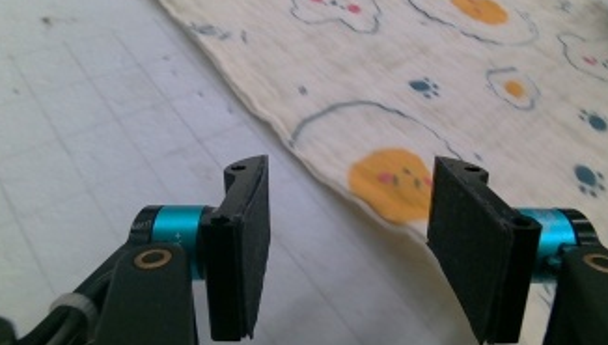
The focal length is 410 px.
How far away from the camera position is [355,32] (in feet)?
0.704

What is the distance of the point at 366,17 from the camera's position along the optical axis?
227mm

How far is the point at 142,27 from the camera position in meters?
0.183

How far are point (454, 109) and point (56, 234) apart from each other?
0.168m

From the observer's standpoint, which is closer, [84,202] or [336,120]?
[84,202]

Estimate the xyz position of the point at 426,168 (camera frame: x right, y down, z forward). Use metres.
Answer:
(0.050, -0.002, 0.164)

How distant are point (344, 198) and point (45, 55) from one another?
130mm

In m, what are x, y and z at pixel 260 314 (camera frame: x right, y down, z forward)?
(-0.013, 0.041, 0.117)

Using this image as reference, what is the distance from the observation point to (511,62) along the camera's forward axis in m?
0.230

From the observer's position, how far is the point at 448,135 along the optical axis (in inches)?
7.07

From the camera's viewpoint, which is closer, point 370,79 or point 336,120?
point 336,120

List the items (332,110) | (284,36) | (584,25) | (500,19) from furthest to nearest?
1. (584,25)
2. (500,19)
3. (284,36)
4. (332,110)

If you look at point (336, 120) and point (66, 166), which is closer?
point (66, 166)

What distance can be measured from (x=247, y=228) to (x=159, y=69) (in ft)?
0.387

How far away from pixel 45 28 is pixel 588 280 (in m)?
0.202

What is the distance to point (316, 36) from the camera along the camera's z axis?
205 mm

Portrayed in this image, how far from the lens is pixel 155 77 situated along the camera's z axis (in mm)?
165

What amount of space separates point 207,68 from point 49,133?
0.217 ft

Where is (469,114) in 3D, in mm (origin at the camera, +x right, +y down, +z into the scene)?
(79, -28, 191)

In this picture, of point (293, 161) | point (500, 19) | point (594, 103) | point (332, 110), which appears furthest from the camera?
point (500, 19)

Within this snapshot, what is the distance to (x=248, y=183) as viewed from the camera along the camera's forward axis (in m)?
0.087

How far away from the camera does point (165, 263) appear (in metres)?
0.064

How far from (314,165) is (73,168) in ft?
0.267
